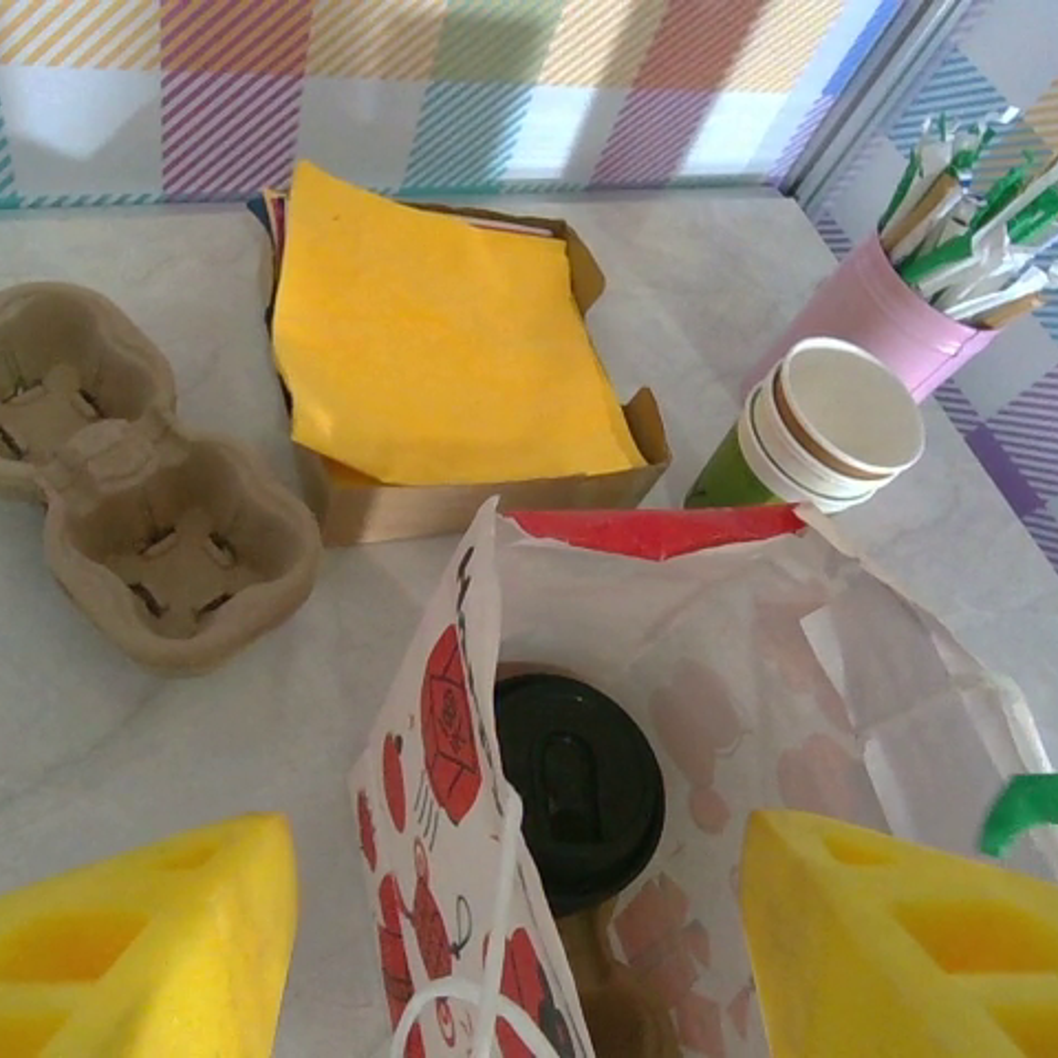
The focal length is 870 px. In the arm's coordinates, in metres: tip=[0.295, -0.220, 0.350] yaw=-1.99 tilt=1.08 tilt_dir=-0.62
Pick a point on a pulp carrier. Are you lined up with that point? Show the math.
Pulp carrier: pixel (104, 474)
Spot straight below the gripper: (239, 1047)
Offset right in the image ≈ -0.100 m
Offset up in the image ≈ 0.218 m
Image right, in the arm's axes = (cos(yaw), sin(yaw)) = (cos(-1.99), sin(-1.99)) = (-0.407, -0.913)
Image up, in the arm's axes = (-sin(yaw), cos(yaw)) = (0.913, -0.407)
Move = offset right · image right + offset up · image up = -0.100 · (-0.407, -0.913) + 0.218 · (0.913, -0.407) = (0.240, 0.003) m
Target = tip + move = (0.295, -0.220) + (0.240, 0.003) = (0.535, -0.217) m
Length of the move = √(0.240² + 0.003²) = 0.240 m
Lined up (within 0.02 m)? 0.240 ≥ 0.02, so no
